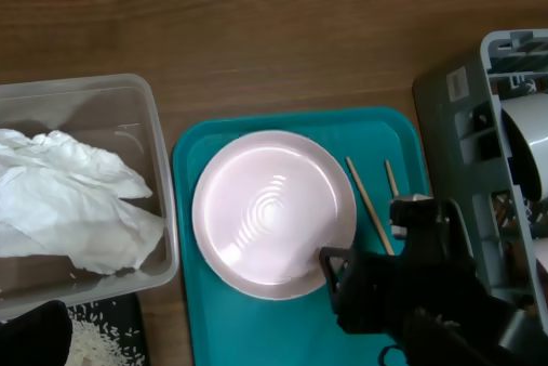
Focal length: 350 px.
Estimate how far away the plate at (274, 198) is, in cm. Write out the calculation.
Real span ~ 18.6 cm
Opposite edges: (224, 281), (320, 146)
Apparent span = sqrt((320 - 224)**2 + (281 - 146)**2) = 166 px
Depth = focal length * real span / apparent span = 350 * 18.6 / 166 = 39.2 cm
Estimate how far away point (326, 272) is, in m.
0.372
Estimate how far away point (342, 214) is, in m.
0.407
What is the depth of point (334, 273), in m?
0.372
